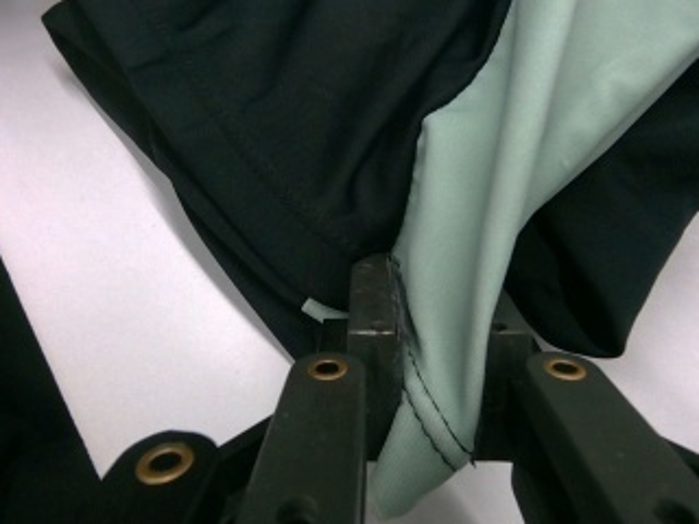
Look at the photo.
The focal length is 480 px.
less depth (the spot at (206, 171) vs the spot at (153, 219)): the spot at (206, 171)
less depth (the spot at (210, 426) vs the spot at (79, 232)): the spot at (210, 426)
less depth (the spot at (695, 429) vs the spot at (44, 138)): the spot at (695, 429)
distance from camera to the spot at (119, 308): 0.121 m
true distance the spot at (44, 138) to the spot at (119, 308): 0.066 m
